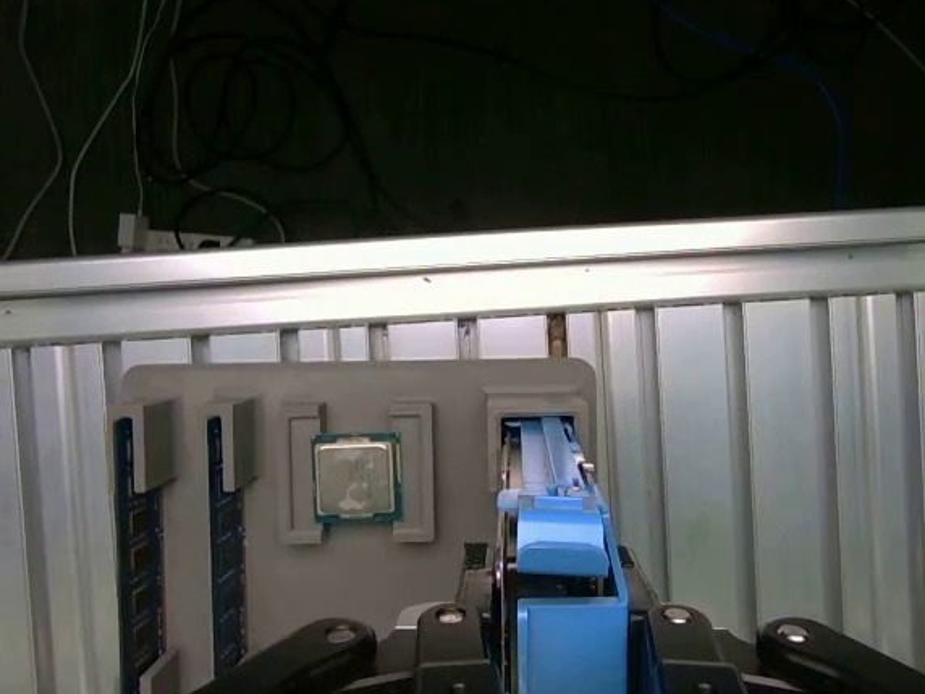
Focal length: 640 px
(1) For this image, determine the depth of the small square chip at 353,465.
Solution: 0.267 m.
(2) Could you tell me the width of the small square chip at 353,465?
Solution: 0.035 m.
